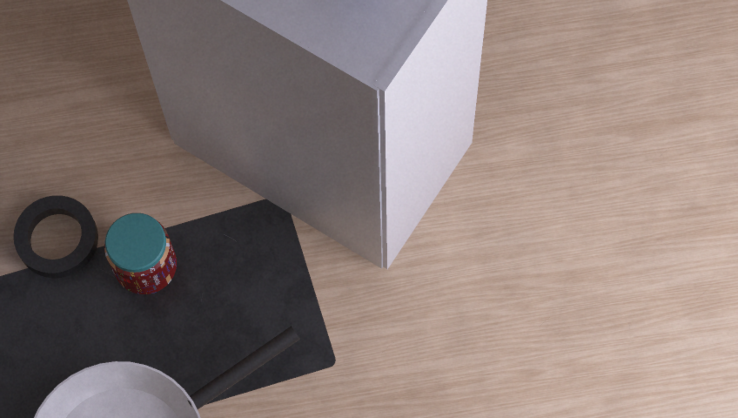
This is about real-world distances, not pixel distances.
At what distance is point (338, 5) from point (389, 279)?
2.054 ft

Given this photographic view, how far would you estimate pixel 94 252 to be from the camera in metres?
2.447

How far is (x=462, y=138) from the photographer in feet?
7.915

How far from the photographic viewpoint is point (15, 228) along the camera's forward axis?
243.7 centimetres

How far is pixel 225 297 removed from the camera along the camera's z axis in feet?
7.949

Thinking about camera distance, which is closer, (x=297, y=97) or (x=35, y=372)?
(x=297, y=97)

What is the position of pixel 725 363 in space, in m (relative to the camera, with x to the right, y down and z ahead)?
(0.490, 0.213, 2.380)

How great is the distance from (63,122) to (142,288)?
29.7 cm

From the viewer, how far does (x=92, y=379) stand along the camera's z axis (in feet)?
7.730

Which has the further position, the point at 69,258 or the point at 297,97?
the point at 69,258

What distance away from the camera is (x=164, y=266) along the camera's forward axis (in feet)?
7.754

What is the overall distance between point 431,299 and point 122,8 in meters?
0.644

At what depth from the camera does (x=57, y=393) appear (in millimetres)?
2337

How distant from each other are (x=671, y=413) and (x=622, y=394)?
0.231 feet

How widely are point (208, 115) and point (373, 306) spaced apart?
362 mm

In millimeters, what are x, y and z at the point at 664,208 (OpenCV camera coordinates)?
(420, -1, 2459)

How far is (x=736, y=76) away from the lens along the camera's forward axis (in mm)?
2528

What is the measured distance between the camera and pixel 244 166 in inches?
94.44

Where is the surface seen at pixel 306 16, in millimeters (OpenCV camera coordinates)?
(-68, -211, 1891)

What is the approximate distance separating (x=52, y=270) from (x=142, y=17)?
47.4 centimetres
